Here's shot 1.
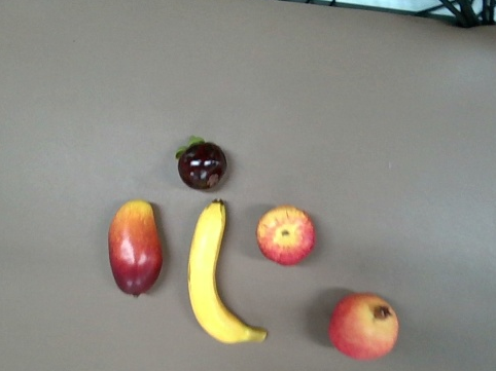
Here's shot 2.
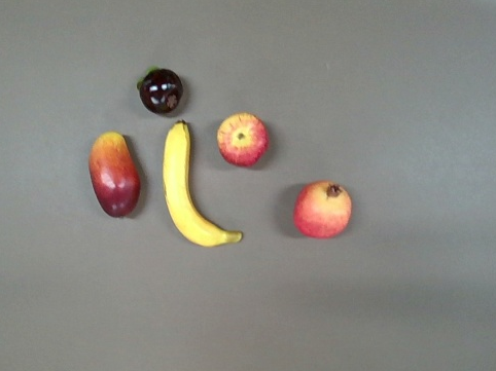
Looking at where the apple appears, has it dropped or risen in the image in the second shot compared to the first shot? risen
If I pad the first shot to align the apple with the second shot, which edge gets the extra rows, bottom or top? bottom
